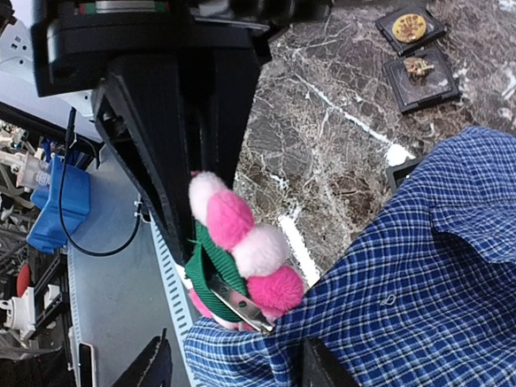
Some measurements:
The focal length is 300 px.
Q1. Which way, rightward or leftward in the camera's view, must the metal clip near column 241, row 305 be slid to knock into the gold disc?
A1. Rightward.

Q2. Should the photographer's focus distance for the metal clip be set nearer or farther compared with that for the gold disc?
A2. Nearer.

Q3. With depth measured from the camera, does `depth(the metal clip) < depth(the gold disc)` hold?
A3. Yes.

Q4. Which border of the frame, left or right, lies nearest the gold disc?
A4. Right.

